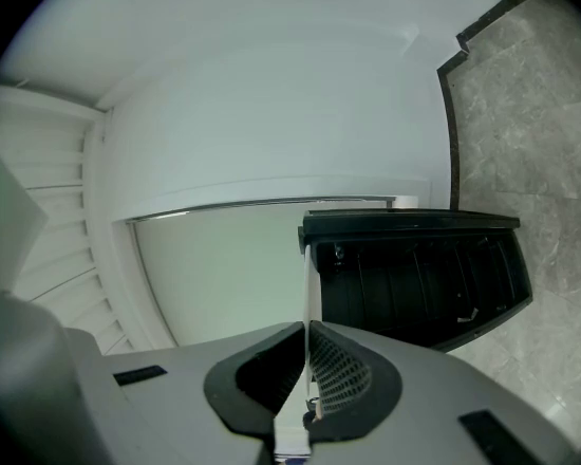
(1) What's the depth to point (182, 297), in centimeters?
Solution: It's roughly 137.9 centimeters from the lens.
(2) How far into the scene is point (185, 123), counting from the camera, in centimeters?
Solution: Roughly 94.1 centimeters.
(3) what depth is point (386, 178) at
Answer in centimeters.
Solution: It's 81.9 centimeters away.
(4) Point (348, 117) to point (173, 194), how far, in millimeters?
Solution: Around 1262 millimeters, point to point.
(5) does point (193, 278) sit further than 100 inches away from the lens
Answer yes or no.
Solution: No
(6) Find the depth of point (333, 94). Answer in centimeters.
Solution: Somewhere near 77.8 centimeters.
